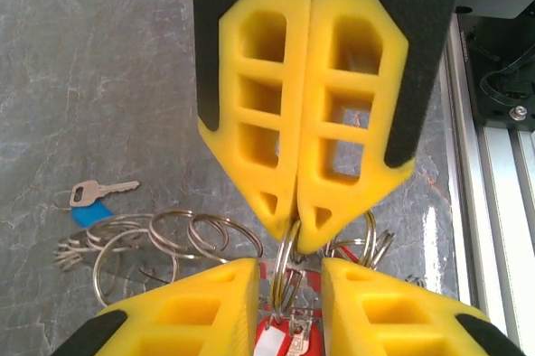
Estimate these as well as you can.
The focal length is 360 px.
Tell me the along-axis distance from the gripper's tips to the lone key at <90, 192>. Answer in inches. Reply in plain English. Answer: Around 6.7 inches forward.
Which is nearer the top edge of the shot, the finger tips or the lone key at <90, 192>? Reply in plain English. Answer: The lone key at <90, 192> is closer to the top edge than the finger tips.
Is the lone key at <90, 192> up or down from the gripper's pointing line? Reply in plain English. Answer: It's down.
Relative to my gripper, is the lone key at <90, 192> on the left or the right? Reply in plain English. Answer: Hmm, left.
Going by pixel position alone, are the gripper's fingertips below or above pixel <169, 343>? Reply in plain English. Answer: In the image, the gripper's fingertips are above pixel <169, 343>.
